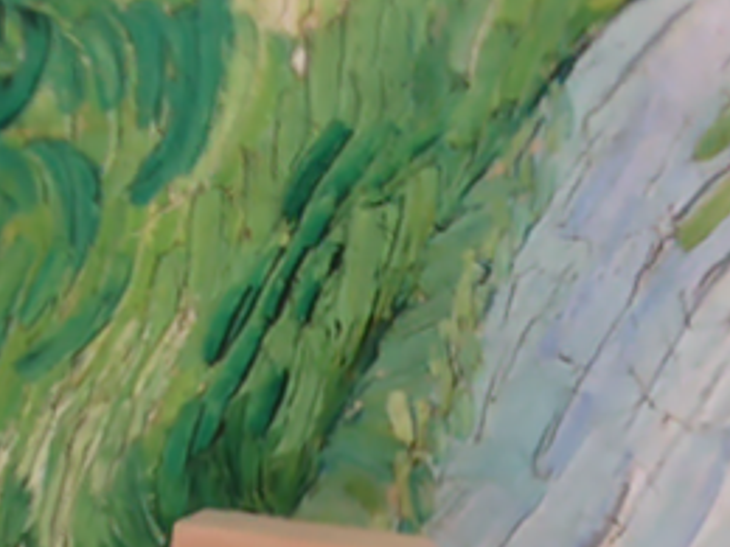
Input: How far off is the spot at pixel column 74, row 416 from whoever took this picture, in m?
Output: 0.341
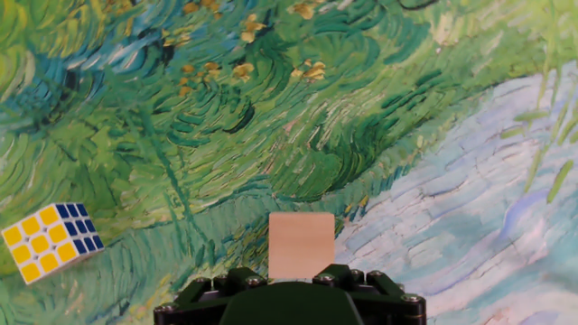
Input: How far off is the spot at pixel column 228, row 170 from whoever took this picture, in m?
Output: 0.436
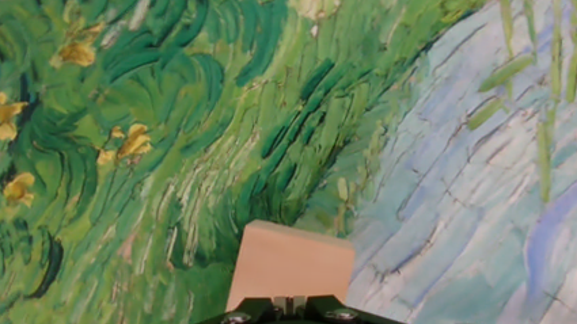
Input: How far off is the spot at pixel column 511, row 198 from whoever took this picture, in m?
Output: 0.379
